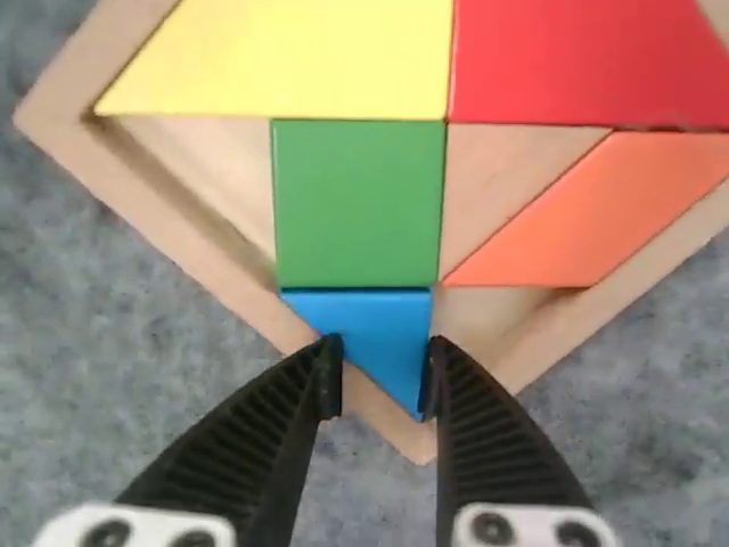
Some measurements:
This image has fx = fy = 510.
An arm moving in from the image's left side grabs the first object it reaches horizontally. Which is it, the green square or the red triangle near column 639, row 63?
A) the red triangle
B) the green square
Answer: B
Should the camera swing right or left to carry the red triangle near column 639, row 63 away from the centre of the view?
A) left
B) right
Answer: A
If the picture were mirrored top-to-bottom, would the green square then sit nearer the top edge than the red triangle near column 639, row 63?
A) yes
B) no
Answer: A
